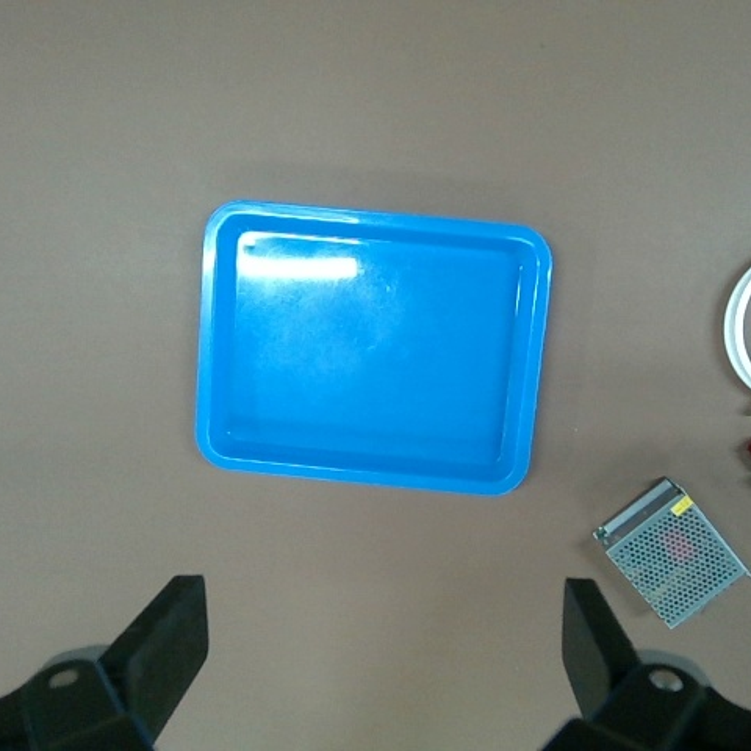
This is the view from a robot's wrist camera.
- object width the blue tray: 33.4 cm
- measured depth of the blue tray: 61.6 cm
